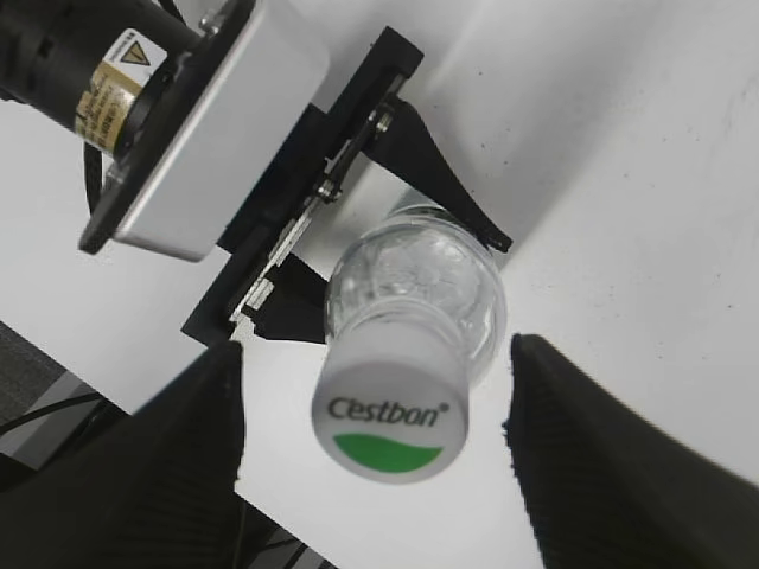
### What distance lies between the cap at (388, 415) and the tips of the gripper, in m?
Something like 0.010 metres.

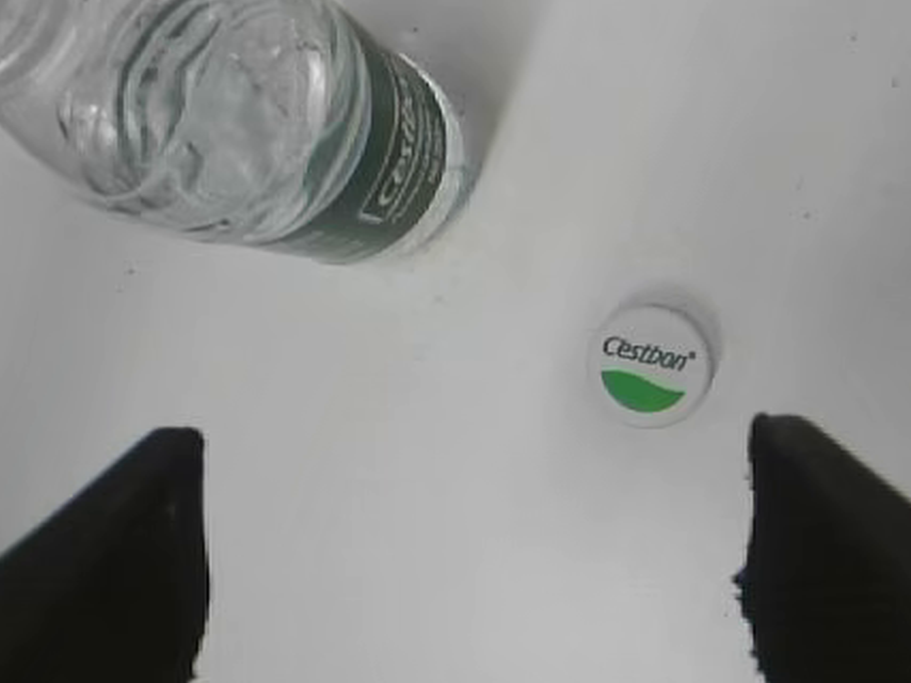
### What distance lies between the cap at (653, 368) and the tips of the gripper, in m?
Something like 0.152 metres.

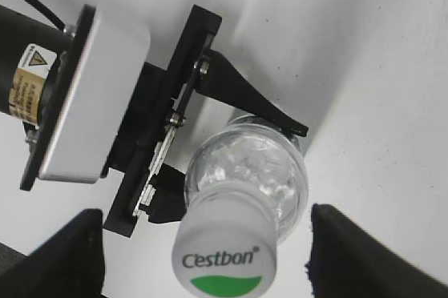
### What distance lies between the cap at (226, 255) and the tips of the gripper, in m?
Something like 0.010 metres.

